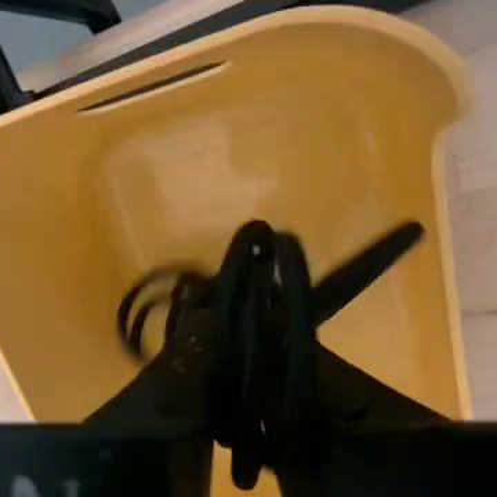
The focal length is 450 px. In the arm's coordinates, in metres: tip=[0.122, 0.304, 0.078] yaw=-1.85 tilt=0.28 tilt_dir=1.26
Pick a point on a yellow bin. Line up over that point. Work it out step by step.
Yellow bin: at (275, 123)
Where the gripper would land: (273, 232)
Error right in the picture ≈ -0.001 m
Error up in the picture ≈ 0.044 m
Picture right, in the arm's axes = (cos(yaw), sin(yaw)) = (cos(-1.85), sin(-1.85)) = (-0.276, -0.961)
Picture up, in the arm's axes = (-sin(yaw), cos(yaw)) = (0.961, -0.276)
Move = error right × picture right + error up × picture up = -0.001 × (-0.276, -0.961) + 0.044 × (0.961, -0.276) = (0.043, -0.011) m
Goal = tip + move = (0.122, 0.304) + (0.043, -0.011) = (0.165, 0.293) m
Length of the move = √(0.043² + (-0.011)²) = 0.044 m
Lined up already (within 0.02 m)? 0.044 ≥ 0.02, so no
